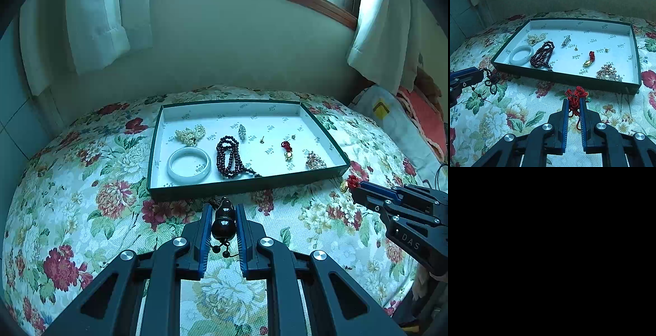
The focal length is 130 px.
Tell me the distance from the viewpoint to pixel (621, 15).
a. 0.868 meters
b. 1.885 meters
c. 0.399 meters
c. 0.399 meters

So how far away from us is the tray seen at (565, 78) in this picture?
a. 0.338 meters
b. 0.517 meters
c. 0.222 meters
c. 0.222 meters

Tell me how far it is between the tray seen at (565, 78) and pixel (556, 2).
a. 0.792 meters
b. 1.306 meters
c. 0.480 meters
c. 0.480 meters

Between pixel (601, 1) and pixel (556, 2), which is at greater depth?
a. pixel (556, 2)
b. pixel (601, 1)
a. pixel (556, 2)

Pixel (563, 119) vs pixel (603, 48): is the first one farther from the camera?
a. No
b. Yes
a. No

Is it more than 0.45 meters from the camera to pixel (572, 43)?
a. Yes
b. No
b. No

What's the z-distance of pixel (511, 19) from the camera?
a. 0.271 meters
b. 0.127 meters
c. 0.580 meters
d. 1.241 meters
c. 0.580 meters

